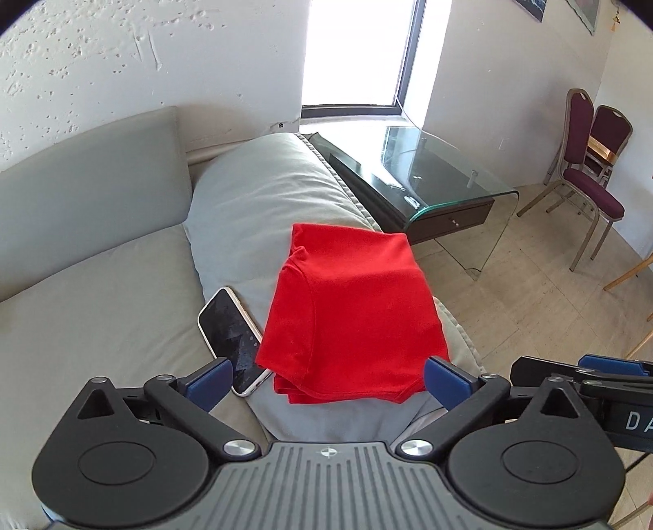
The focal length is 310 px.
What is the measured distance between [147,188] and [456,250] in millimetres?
1066

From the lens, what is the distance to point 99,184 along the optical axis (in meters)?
0.47

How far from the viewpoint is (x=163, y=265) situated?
1.600ft

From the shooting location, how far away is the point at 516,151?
1.42 metres

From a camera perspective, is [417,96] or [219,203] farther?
[417,96]

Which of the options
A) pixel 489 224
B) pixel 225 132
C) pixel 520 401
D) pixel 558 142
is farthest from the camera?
pixel 558 142

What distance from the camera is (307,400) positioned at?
31.3 centimetres

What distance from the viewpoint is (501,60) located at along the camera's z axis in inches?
35.33

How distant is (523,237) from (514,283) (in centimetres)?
43.5

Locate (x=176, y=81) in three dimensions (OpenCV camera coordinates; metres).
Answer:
(-0.367, -0.488, 0.527)

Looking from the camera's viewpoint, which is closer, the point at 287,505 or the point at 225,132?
the point at 287,505

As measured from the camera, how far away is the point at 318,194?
49.6cm

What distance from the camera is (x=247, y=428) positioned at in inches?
12.56

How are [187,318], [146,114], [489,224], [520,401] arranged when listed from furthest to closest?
[489,224], [146,114], [187,318], [520,401]

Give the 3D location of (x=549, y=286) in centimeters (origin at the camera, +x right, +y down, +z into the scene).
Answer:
(101.1, 0.0, 113.4)

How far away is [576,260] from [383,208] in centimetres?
126.7

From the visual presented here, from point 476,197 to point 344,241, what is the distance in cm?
49.5

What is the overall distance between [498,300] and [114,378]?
118.0 centimetres

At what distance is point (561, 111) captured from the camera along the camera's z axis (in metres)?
1.35

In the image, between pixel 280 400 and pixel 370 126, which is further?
pixel 370 126

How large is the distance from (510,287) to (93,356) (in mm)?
1328

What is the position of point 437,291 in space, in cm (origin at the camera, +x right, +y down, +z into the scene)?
(37.3, 1.7, 101.1)

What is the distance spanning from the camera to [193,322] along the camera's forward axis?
0.42 metres
